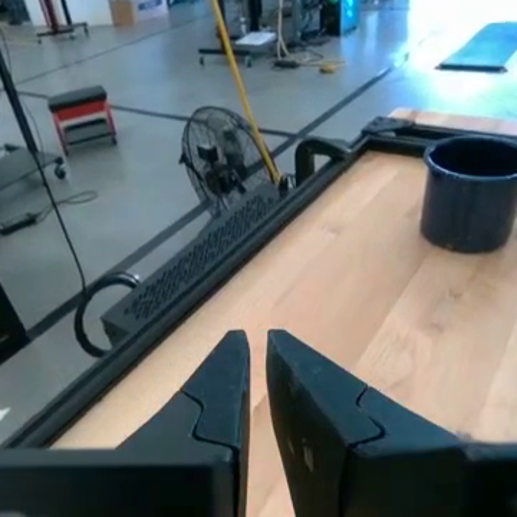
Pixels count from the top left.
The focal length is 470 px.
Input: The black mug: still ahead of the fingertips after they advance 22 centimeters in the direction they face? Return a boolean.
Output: True
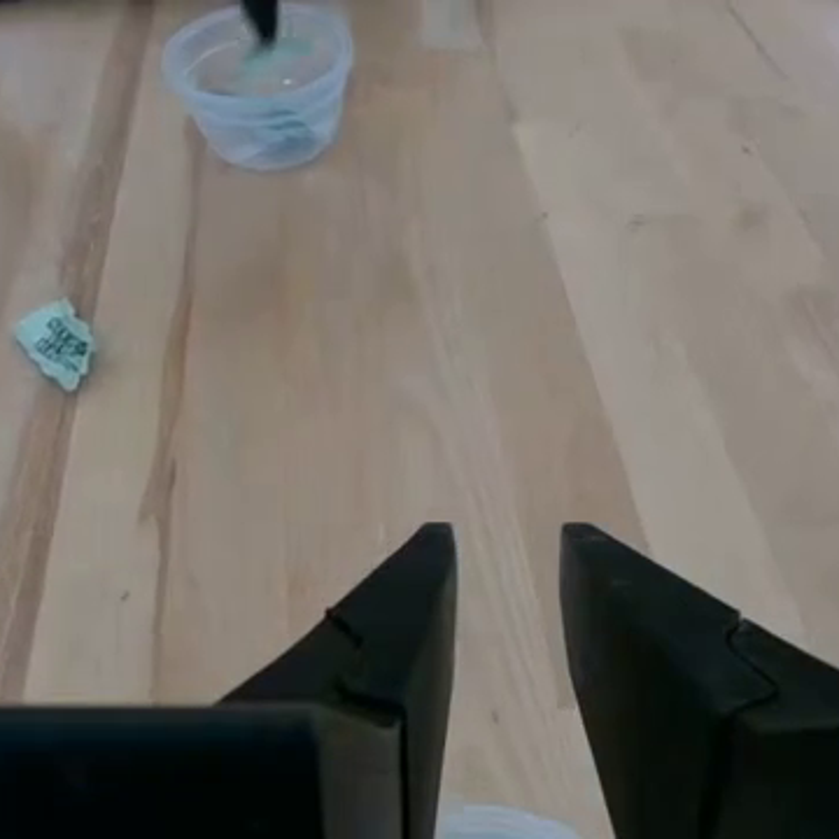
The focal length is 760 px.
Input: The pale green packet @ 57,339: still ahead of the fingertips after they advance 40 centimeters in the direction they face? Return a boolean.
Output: False
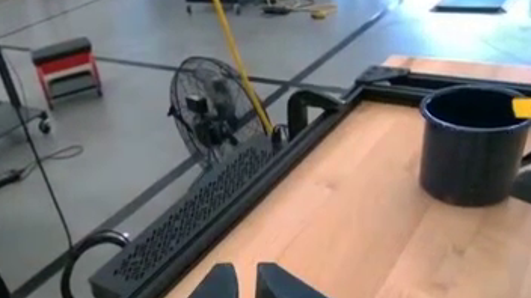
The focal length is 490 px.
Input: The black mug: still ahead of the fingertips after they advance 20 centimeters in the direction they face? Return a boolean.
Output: True
